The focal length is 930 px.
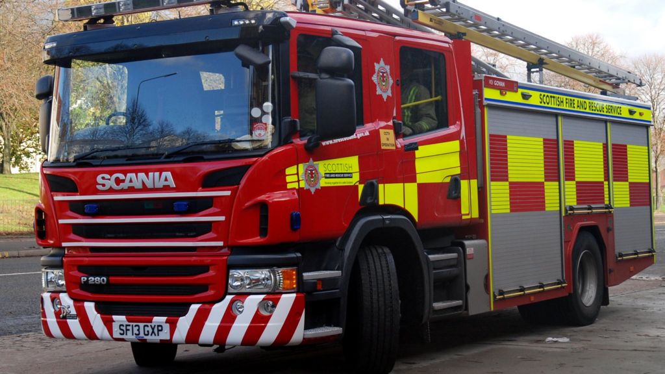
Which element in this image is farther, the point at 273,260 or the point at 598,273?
the point at 598,273

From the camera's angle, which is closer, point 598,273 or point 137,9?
point 137,9

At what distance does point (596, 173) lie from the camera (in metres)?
10.4

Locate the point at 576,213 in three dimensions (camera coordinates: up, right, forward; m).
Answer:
(-0.28, 2.59, 9.93)

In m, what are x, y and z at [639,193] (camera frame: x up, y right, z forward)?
(-0.08, 3.75, 11.39)

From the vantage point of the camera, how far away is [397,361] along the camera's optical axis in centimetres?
779

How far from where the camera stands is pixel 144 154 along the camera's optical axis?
21.2 ft

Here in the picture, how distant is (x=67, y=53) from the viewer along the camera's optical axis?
6.93m

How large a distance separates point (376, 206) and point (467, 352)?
6.40 feet

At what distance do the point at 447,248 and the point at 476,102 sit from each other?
1431mm

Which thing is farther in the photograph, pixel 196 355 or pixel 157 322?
pixel 196 355

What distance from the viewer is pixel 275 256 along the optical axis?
6.19 meters

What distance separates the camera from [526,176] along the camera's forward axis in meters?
9.16

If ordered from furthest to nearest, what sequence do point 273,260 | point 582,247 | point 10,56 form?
point 10,56 > point 582,247 > point 273,260

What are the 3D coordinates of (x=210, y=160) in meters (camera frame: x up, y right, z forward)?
(0.18, -0.82, 6.27)

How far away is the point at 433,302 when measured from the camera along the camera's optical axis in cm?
766

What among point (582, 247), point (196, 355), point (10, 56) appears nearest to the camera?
point (196, 355)

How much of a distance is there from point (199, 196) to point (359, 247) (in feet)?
4.27

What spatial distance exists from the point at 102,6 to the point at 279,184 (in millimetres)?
2149

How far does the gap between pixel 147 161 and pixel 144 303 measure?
98cm

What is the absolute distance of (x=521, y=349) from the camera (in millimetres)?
8352

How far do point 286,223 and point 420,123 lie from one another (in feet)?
6.24

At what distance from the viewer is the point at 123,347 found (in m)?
9.09
